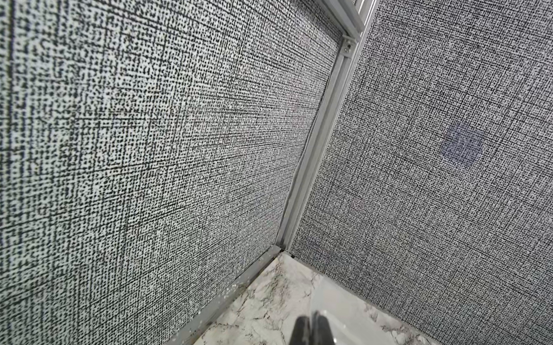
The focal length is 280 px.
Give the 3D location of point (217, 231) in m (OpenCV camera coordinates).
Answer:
(-0.085, 0.084, 0.424)

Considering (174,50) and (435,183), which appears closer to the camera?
(174,50)

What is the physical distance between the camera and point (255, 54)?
1.091 feet

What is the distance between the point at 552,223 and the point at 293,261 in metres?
0.49

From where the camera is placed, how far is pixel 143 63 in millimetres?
228

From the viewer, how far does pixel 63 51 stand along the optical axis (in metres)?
0.18

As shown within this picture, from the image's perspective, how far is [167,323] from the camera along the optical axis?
383 millimetres

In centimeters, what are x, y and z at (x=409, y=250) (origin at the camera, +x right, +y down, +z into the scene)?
(28.8, 15.7, 56.2)

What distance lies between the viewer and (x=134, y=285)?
1.048 ft

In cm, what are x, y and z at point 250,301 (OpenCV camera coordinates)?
(-4.0, 20.0, 46.0)

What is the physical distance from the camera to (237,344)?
38.8 centimetres

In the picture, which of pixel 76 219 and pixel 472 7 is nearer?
pixel 76 219

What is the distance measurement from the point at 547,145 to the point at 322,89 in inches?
16.17

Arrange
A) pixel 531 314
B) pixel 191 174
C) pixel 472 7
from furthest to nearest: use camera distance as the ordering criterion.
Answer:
pixel 531 314 > pixel 472 7 > pixel 191 174

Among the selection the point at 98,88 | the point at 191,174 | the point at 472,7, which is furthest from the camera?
the point at 472,7

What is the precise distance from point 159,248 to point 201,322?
142 mm

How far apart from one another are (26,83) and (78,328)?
0.703ft

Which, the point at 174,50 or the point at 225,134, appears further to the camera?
the point at 225,134

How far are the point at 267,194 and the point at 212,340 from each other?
0.24 metres

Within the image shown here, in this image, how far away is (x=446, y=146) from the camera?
0.50 meters

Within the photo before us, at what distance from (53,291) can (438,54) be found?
2.009ft

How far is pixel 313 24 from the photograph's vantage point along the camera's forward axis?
1.358ft

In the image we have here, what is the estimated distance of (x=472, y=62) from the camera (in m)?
0.46
